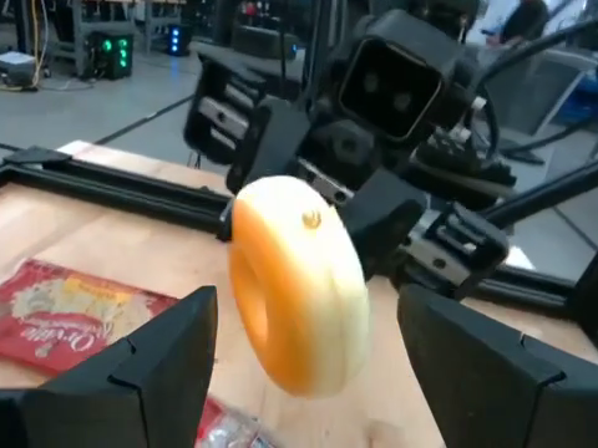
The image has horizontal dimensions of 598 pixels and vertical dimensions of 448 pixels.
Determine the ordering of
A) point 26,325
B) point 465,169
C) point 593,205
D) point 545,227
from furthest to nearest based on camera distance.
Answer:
point 593,205
point 545,227
point 465,169
point 26,325

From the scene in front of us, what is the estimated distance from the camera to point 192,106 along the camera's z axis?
219mm

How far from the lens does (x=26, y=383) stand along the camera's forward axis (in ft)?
0.87

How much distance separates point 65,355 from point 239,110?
21.6 centimetres

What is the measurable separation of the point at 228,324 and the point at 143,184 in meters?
0.26

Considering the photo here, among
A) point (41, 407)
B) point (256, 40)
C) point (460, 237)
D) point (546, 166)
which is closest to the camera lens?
point (41, 407)

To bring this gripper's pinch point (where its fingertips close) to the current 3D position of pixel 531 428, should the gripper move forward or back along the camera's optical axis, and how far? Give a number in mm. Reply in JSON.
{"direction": "back", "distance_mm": 47}

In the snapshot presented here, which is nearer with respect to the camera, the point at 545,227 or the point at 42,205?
the point at 42,205

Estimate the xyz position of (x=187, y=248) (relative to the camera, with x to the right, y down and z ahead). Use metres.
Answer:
(-0.128, 0.028, 0.453)

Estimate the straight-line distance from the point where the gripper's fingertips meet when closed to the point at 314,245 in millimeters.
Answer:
16

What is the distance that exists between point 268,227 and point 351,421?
9.47 inches

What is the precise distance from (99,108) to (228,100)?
3.84 m

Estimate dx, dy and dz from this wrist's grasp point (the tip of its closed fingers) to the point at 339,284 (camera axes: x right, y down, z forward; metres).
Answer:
(0.009, -0.003, 0.006)

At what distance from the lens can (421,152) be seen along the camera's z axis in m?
0.72

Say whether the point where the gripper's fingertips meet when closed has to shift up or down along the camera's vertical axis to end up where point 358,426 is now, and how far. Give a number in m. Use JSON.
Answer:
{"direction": "down", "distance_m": 0.131}

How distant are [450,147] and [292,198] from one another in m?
0.65

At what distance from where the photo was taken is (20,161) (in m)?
0.50

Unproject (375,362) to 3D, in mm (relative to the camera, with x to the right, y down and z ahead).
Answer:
(67, 124, 364)

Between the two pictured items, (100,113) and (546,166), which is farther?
(100,113)

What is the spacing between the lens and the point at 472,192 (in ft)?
2.24

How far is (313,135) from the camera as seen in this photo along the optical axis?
0.715 feet

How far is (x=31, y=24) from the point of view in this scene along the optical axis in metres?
3.83

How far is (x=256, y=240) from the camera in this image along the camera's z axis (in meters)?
0.12

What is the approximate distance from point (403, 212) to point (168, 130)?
3.52m

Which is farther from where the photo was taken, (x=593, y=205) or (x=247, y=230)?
(x=593, y=205)

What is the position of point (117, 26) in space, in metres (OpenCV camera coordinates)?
(-2.174, -2.366, 4.672)

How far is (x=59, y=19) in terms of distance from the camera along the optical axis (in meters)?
4.16
